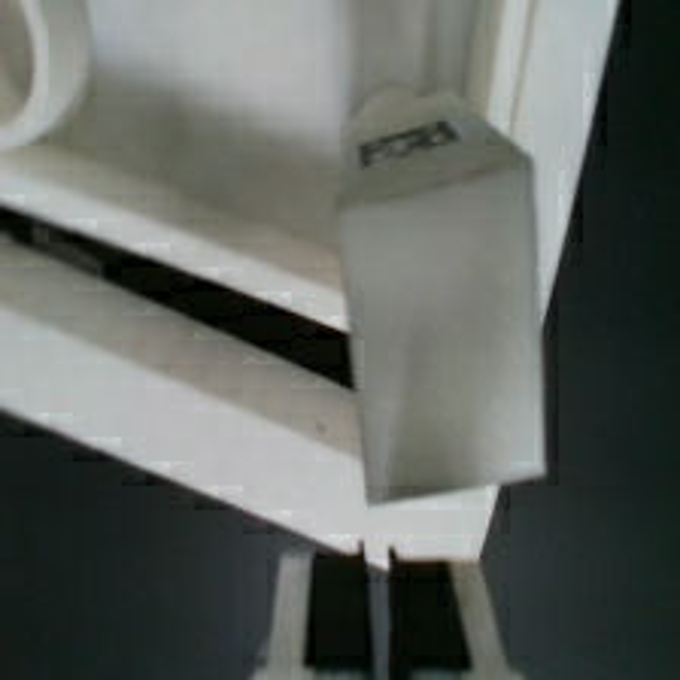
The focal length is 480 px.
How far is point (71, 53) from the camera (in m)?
0.142
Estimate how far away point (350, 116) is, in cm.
15.6
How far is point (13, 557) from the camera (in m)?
0.196
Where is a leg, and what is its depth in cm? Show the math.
Position in the image: (444, 320)
Edges: (347, 299), (535, 291)
Apparent size = √((535 − 347)² + (299 − 291)²) = 188 px
Physical size ≈ 3.2 cm
Distance = focal length × physical size / apparent size = 480 × 3.2 / 188 = 8.2 cm
